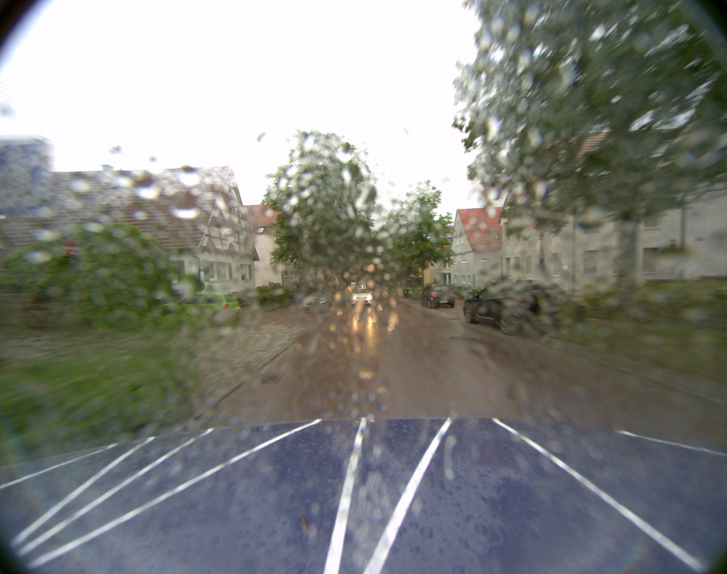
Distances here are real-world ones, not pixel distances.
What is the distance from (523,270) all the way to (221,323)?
2172cm

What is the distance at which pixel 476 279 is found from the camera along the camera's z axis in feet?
96.8

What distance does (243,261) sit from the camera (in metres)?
21.6

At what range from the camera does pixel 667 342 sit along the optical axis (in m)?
4.38

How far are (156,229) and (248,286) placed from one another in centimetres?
783

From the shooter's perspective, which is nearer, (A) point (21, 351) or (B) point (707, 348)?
(B) point (707, 348)

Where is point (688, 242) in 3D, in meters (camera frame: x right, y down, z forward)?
(12.62, -1.83, 9.95)

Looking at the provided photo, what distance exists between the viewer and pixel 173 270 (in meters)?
11.4

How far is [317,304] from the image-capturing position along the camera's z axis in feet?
51.9

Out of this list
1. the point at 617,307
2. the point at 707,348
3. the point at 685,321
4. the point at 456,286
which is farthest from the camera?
the point at 456,286

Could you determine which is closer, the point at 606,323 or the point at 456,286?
the point at 606,323

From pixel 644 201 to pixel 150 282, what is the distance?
47.1 ft

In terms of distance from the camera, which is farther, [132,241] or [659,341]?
[132,241]

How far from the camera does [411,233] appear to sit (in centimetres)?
2226

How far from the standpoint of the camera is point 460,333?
8612 millimetres

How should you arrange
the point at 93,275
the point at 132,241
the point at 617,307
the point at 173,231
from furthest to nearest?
the point at 173,231, the point at 132,241, the point at 93,275, the point at 617,307

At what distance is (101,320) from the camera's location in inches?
345

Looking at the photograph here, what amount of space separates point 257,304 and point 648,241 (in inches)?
1031

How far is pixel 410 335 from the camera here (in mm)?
8462

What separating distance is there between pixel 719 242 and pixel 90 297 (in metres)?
22.1

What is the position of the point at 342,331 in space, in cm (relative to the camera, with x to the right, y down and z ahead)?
(-87, 159, 985)

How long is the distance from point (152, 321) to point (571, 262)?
22.1 meters

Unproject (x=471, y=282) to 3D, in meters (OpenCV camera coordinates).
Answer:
(12.90, -0.90, 31.04)
